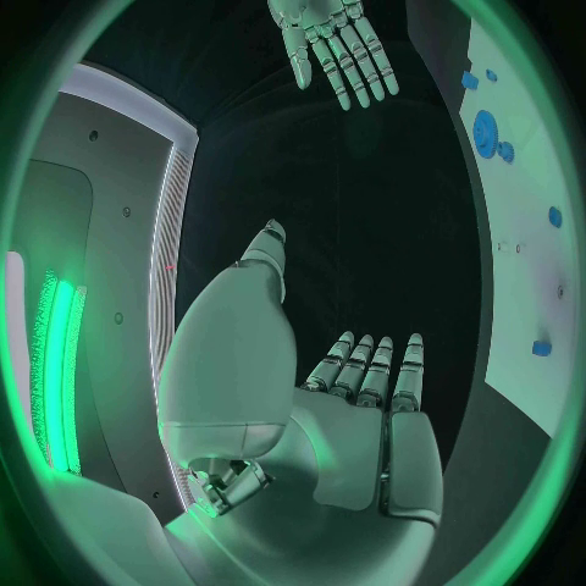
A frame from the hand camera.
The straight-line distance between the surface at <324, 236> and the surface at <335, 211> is 8.9 centimetres.
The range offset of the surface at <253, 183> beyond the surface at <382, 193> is 27.5 centimetres.
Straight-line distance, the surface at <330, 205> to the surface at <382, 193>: 20.6 centimetres.
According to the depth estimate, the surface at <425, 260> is 45.8 centimetres from the camera.
